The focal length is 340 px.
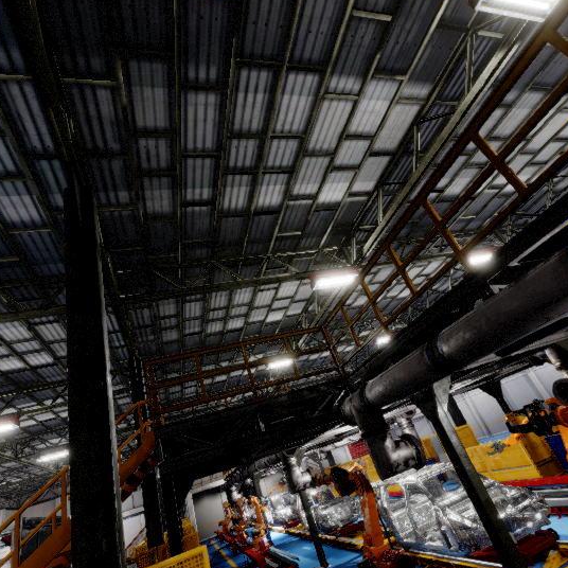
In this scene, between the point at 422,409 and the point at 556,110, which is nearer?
the point at 422,409

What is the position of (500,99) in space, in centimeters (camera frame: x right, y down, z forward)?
(227, -194, 371)

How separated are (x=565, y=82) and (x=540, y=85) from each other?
7.83 m

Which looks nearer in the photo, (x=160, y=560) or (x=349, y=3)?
(x=349, y=3)

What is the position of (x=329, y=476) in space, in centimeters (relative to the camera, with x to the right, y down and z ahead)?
(90, 387, 672)

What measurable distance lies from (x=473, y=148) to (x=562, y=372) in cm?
654

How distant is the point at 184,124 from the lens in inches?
266

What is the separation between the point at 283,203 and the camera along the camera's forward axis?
31.2ft

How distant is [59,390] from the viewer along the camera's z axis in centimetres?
1521

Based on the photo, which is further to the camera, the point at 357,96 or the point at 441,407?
the point at 357,96

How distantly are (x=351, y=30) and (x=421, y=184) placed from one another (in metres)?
5.73

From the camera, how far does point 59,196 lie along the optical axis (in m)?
7.14

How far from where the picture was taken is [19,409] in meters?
15.4

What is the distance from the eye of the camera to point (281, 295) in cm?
1423

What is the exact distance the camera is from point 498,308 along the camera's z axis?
3399 millimetres

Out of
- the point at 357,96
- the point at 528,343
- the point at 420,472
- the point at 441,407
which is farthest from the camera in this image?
the point at 420,472

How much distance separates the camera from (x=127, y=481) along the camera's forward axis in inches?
301

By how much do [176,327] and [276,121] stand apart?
9143 millimetres

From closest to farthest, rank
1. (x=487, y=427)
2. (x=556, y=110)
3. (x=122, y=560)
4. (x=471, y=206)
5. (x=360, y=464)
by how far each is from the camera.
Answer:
(x=122, y=560)
(x=556, y=110)
(x=471, y=206)
(x=360, y=464)
(x=487, y=427)

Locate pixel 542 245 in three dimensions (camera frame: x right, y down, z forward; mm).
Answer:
(3129, -463, 4250)

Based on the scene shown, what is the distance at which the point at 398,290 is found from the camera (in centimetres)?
1811

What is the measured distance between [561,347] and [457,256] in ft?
13.5

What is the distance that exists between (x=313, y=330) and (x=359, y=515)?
927 centimetres
